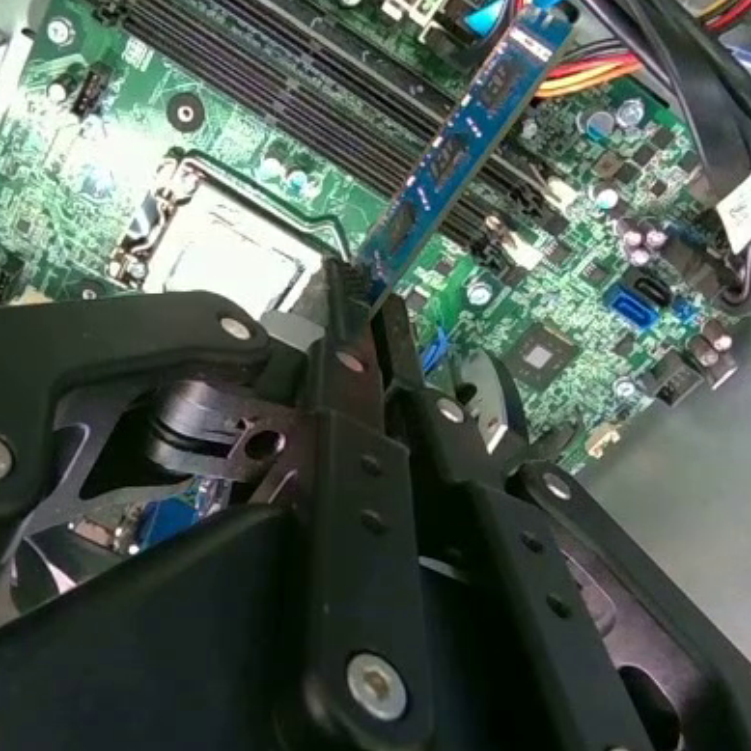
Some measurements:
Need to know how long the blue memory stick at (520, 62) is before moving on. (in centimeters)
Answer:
6cm
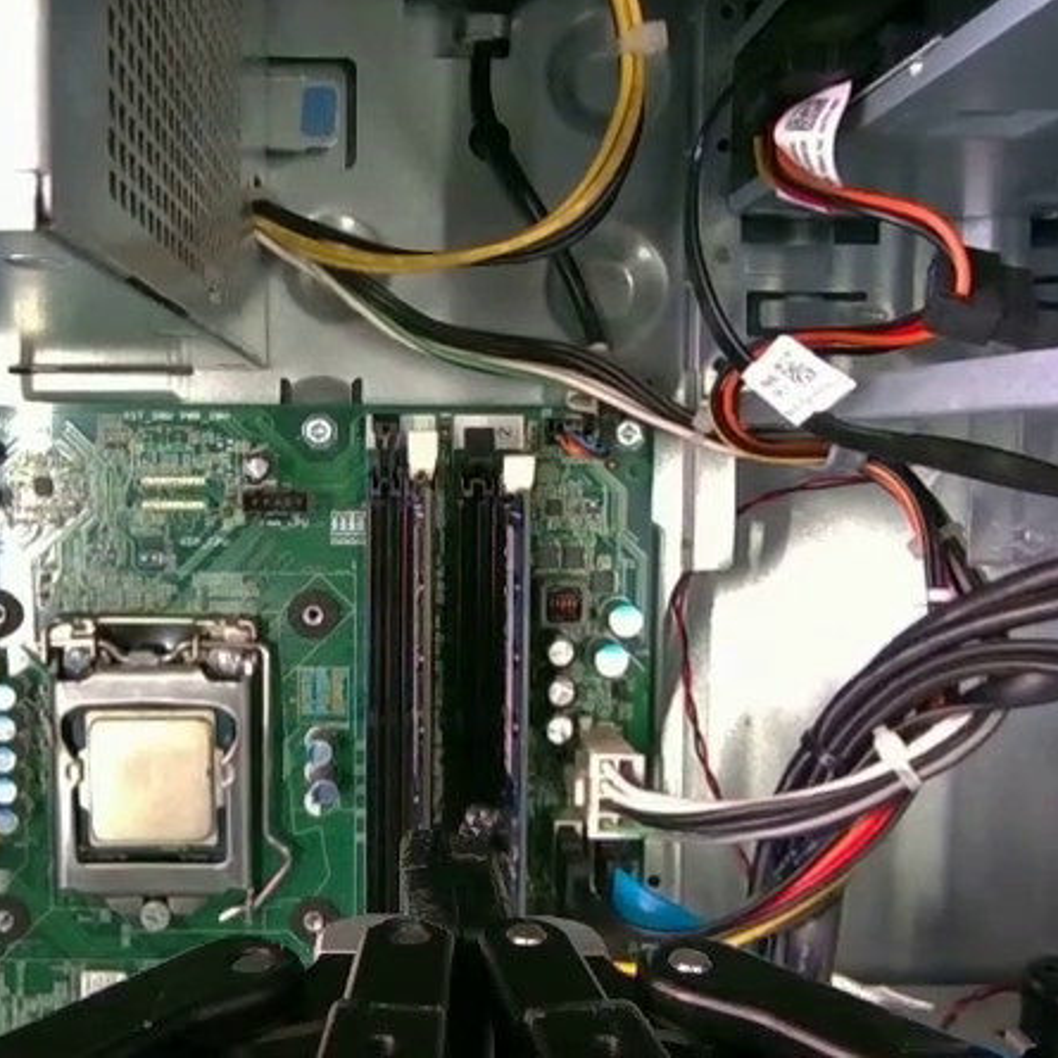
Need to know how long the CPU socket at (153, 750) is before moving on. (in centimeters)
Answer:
7cm
